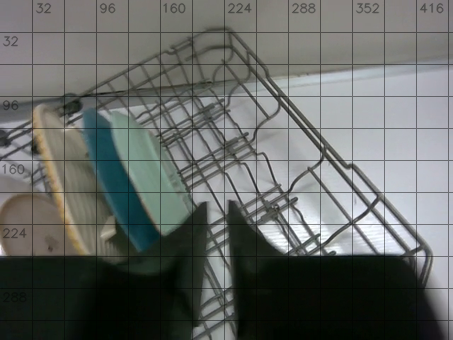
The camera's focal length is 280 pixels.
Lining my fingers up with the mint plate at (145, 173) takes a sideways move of 6.1 centimetres left.
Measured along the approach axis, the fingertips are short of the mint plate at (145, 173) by 6.3 centimetres.
